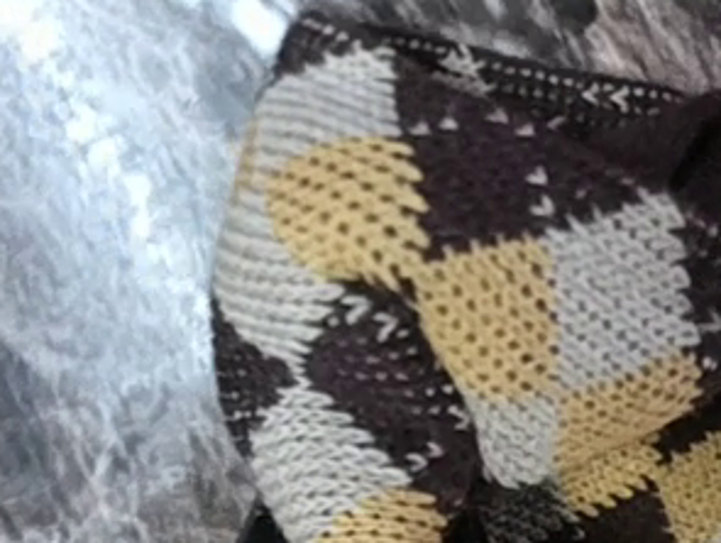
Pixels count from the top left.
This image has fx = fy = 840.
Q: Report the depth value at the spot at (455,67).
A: approx. 92 millimetres
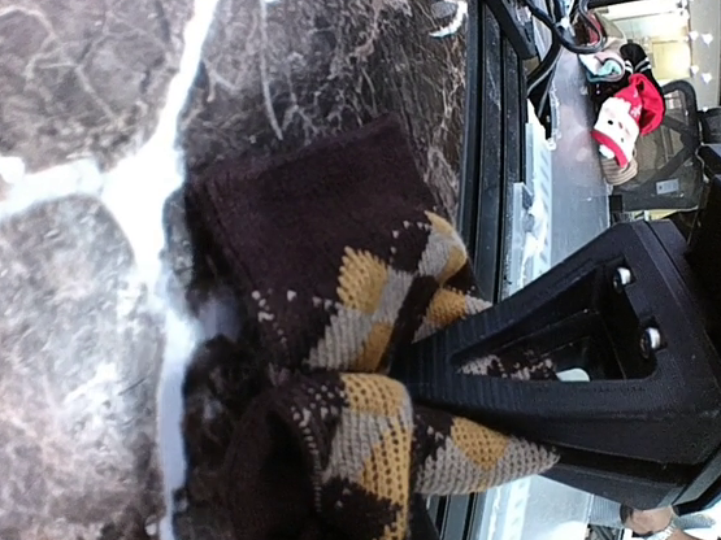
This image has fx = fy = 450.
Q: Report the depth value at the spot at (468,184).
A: approx. 170 millimetres
